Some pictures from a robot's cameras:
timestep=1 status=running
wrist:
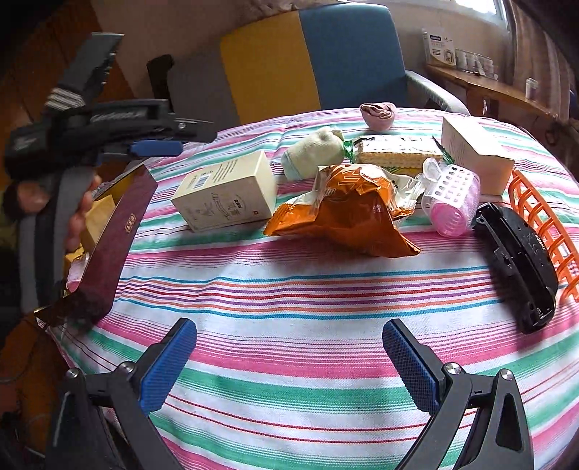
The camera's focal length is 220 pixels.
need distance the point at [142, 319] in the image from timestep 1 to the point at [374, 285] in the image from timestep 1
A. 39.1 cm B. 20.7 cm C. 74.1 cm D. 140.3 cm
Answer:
B
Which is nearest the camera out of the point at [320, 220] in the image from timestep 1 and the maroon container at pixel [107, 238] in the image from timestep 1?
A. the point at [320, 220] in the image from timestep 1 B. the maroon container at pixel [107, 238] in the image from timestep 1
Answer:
A
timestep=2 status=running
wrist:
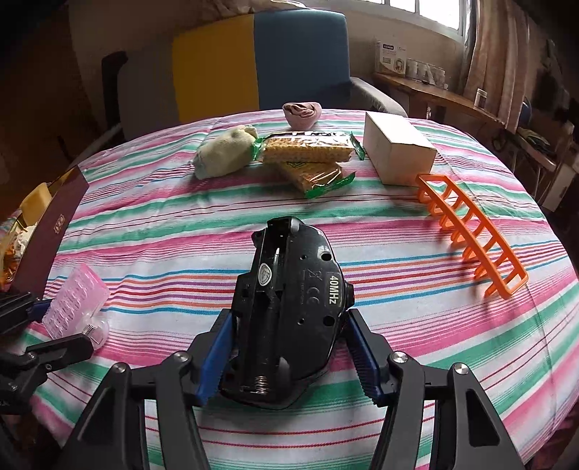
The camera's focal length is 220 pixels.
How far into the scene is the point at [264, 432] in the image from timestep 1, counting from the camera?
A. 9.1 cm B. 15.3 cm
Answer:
A
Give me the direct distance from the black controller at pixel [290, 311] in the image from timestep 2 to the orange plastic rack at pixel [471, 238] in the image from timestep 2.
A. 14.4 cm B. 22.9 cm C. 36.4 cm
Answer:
A
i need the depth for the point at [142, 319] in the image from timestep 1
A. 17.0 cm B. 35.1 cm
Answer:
A
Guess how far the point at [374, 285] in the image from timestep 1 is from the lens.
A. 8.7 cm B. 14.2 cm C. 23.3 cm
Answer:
B
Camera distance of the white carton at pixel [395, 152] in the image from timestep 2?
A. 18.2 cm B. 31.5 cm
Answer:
A
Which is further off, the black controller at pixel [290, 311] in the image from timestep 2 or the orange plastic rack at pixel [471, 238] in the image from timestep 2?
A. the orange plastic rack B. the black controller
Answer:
A
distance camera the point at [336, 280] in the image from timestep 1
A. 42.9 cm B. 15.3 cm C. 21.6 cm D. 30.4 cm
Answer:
B
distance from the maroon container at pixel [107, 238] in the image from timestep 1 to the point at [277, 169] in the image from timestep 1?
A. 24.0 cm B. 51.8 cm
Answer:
A
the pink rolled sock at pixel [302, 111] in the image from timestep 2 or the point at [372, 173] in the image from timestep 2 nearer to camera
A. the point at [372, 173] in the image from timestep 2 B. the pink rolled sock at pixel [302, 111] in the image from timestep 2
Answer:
A
